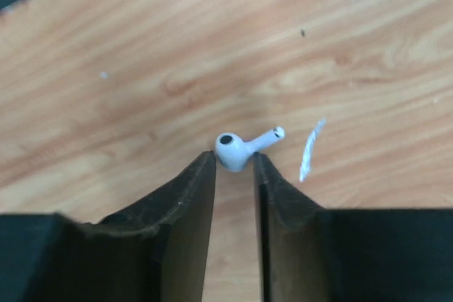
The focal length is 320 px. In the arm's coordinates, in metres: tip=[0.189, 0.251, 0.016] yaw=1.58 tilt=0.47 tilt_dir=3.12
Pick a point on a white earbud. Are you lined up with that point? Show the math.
White earbud: pixel (234, 151)
Going straight down, the gripper lands at: (233, 160)
Gap right in the picture: about 0.001 m
Gap up in the picture: about 0.005 m
Picture right, in the arm's axes = (cos(yaw), sin(yaw)) = (cos(1.58), sin(1.58)) = (-0.009, 1.000)
Picture up, in the arm's axes = (-sin(yaw), cos(yaw)) = (-1.000, -0.009)
Move = gap right * picture right + gap up * picture up = 0.001 * (-0.009, 1.000) + 0.005 * (-1.000, -0.009) = (-0.005, 0.001) m
Goal = tip + move = (0.189, 0.251) + (-0.005, 0.001) = (0.184, 0.252) m
Length of the move = sqrt((-0.005)^2 + 0.001^2) = 0.005 m
Lined up (within 0.02 m)? 0.005 < 0.02, so yes
